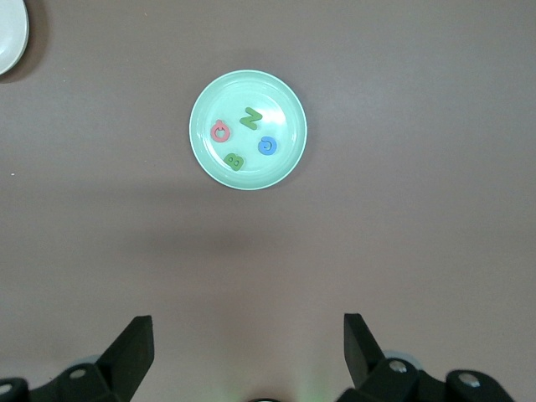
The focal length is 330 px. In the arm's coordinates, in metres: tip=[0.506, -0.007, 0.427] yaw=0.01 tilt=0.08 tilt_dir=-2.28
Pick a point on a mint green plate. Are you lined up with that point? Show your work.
Mint green plate: pixel (248, 125)
Spot straight below the gripper: (274, 192)
Offset right in the picture ≈ -0.045 m
Offset up in the picture ≈ 0.119 m
Picture right, in the arm's axes = (cos(yaw), sin(yaw)) = (cos(0.01), sin(0.01)) = (1.000, 0.010)
Picture up, in the arm's axes = (-sin(yaw), cos(yaw)) = (-0.010, 1.000)
Move = offset right × picture right + offset up × picture up = -0.045 × (1.000, 0.010) + 0.119 × (-0.010, 1.000) = (-0.046, 0.119) m
Target = tip + move = (0.506, -0.007) + (-0.046, 0.119) = (0.460, 0.112) m
Distance to move = √((-0.046)² + 0.119²) = 0.128 m
Lined up (within 0.02 m)? 0.128 ≥ 0.02, so no
